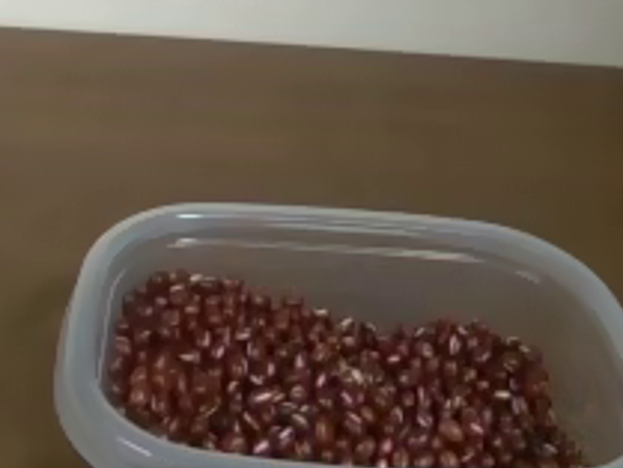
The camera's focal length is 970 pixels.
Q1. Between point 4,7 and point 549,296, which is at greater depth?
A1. point 4,7

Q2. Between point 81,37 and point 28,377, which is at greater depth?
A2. point 81,37

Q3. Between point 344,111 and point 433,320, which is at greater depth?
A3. point 344,111

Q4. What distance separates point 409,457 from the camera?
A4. 0.287 m

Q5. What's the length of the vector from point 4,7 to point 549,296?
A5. 0.424 m

